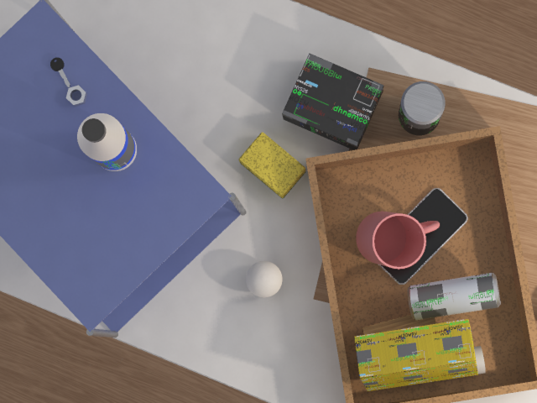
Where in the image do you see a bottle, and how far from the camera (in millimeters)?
(106,142), 2020 millimeters

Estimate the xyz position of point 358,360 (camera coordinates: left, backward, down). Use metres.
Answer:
(-0.132, -2.235, 0.233)

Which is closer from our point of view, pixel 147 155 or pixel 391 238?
pixel 147 155

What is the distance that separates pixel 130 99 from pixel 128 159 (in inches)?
3.91

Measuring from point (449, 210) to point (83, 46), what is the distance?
2.046 feet

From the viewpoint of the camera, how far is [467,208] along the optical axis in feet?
7.830

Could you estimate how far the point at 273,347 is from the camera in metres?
2.385

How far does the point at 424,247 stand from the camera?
227.2 centimetres

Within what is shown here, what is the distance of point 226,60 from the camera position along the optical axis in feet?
7.985

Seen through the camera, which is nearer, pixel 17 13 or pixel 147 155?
pixel 147 155

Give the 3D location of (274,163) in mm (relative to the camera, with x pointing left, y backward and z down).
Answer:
(-10, -2375, -59)

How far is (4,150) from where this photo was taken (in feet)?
7.188

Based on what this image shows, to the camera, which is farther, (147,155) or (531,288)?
(531,288)

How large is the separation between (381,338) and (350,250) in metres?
0.198

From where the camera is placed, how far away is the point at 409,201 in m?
2.392

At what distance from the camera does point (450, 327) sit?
7.307 feet

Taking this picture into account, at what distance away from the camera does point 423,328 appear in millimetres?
2233

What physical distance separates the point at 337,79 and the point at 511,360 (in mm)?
511

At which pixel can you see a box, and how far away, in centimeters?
[332, 102], 235.7 centimeters
